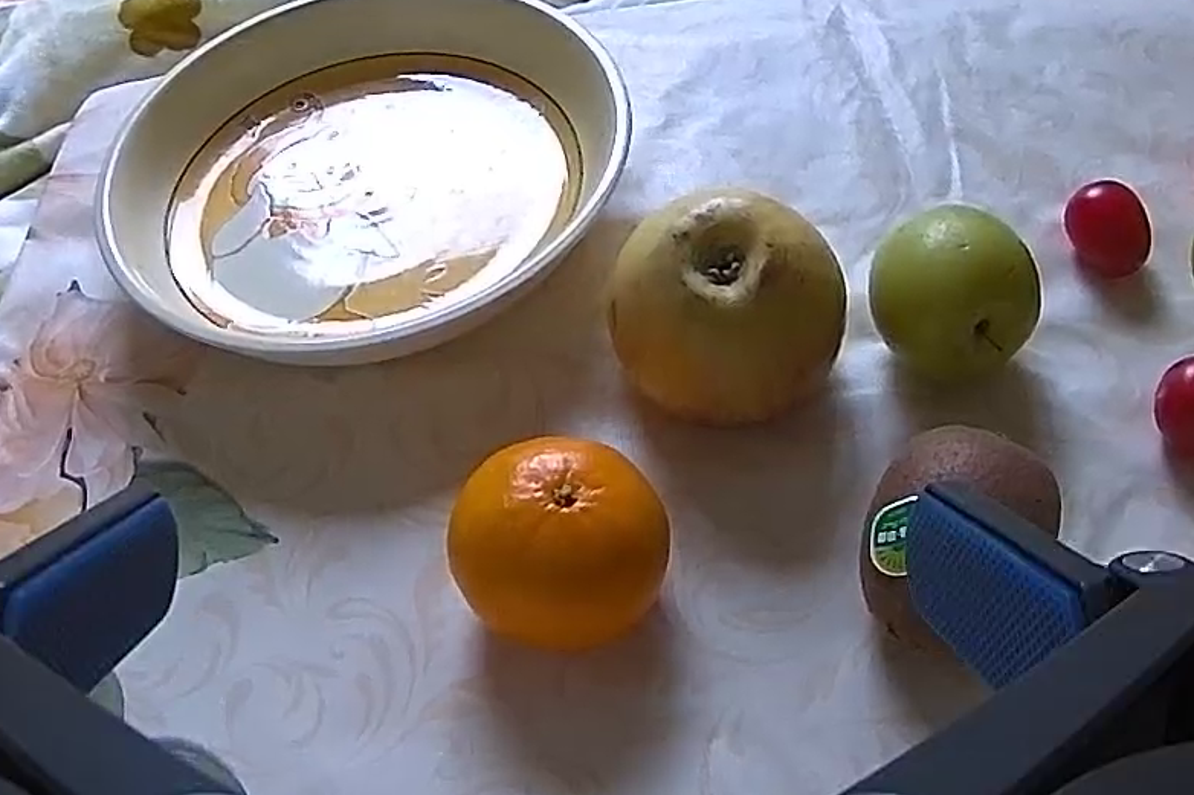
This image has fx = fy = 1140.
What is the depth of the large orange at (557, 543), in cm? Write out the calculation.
Actual size: about 5.7 cm
Edge pixels: (447, 524), (668, 563)
Size in the image = sqrt((668 - 447)^2 + (563 - 524)^2) = 224 px
Distance = focal length * actual size / size in the image = 1140 * 5.7 / 224 = 29.0 cm
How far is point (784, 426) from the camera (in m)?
0.336
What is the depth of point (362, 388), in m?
0.363
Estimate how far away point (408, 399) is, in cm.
35.9
